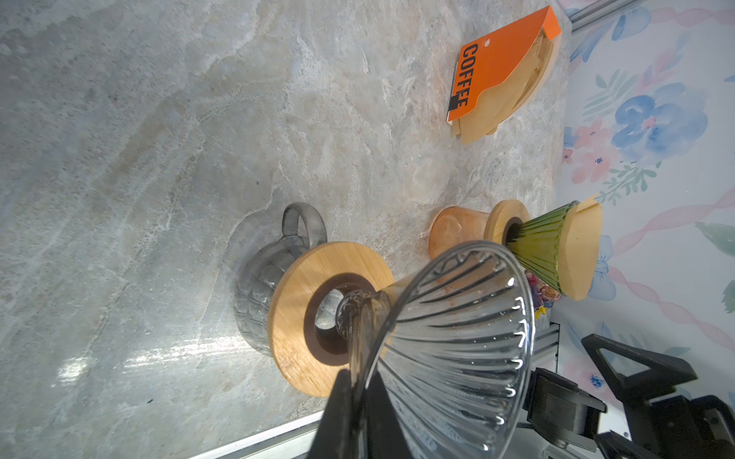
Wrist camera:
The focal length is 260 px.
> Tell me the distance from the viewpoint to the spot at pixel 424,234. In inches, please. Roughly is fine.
15 in
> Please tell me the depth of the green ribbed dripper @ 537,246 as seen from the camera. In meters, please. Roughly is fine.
0.28 m
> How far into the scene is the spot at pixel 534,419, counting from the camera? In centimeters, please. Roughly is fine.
39 cm
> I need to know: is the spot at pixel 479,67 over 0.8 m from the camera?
no
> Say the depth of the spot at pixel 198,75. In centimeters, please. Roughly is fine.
22 cm
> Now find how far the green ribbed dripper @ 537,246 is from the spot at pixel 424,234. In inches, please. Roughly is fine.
6 in
